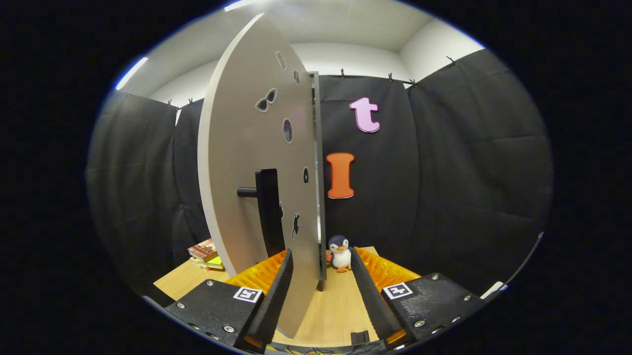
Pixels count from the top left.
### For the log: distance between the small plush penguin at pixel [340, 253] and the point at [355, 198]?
46.2 cm

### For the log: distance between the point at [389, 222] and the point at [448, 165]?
60.3 cm

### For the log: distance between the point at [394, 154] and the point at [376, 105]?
41.7 cm

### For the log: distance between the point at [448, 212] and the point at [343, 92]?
115.4 cm

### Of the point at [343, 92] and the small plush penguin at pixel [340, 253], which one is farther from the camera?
the point at [343, 92]

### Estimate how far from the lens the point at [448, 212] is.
76.5 cm

